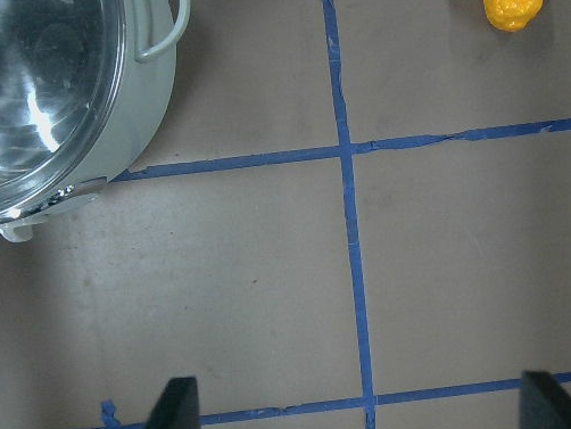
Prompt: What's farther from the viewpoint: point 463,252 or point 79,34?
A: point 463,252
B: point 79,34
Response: A

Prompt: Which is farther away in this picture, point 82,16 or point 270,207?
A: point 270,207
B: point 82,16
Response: A

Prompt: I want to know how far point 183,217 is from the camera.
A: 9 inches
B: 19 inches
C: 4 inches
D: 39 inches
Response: B

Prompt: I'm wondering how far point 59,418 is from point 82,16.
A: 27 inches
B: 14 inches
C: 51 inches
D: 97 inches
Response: B

